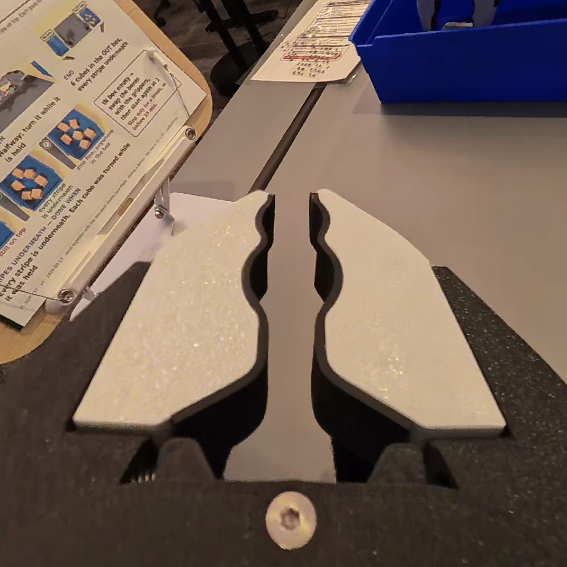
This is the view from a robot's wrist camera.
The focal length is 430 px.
line length the surface at <461, 333> to the surface at <369, 209>: 15.3 inches
the surface at <462, 55> → the surface at <522, 164> length: 5.1 inches
front-most of the surface at <400, 426>, the surface at <369, 209>: The surface at <400, 426>
